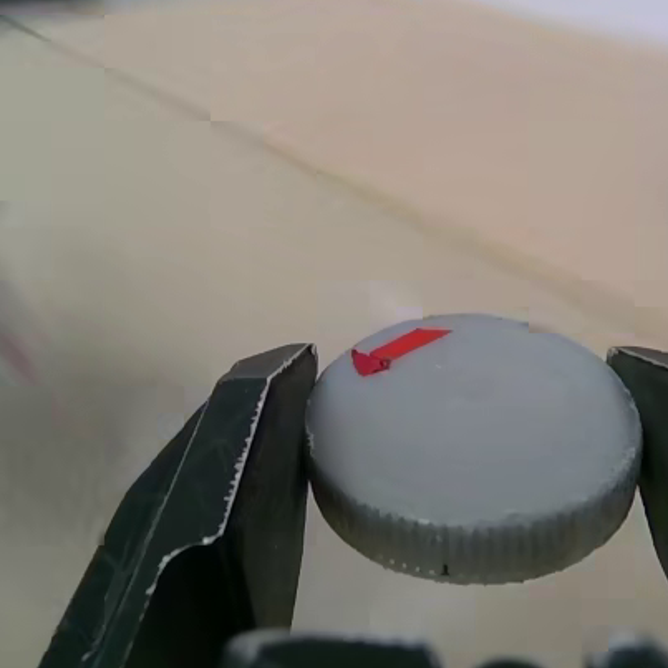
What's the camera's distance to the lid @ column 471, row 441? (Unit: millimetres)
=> Looks like 83 mm.
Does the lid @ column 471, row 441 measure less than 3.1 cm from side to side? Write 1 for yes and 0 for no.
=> 0
